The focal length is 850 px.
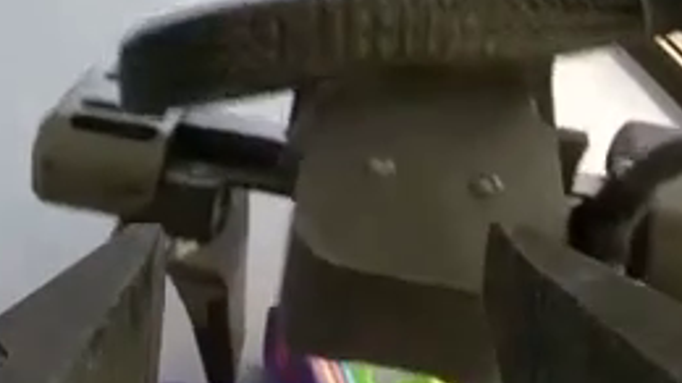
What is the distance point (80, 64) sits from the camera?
37.4 centimetres

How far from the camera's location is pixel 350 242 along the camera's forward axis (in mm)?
143

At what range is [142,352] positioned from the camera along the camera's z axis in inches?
3.62

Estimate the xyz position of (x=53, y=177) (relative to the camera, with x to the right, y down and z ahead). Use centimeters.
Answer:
(-7.0, -0.4, 20.5)

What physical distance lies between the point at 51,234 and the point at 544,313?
24.1cm

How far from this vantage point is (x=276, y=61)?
15.1 centimetres

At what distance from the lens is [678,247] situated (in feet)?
0.530

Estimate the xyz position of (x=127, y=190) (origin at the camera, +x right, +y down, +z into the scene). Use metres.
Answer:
(-0.052, 0.000, 0.205)

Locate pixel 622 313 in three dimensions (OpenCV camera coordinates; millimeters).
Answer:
(26, 11, 84)

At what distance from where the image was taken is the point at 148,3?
1.389 ft

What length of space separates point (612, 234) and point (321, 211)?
54 mm

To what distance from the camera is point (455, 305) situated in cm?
14.3

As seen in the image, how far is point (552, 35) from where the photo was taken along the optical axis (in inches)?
5.64

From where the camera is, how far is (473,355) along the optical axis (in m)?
0.150

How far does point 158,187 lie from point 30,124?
157 millimetres

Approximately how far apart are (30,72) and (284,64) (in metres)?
0.245
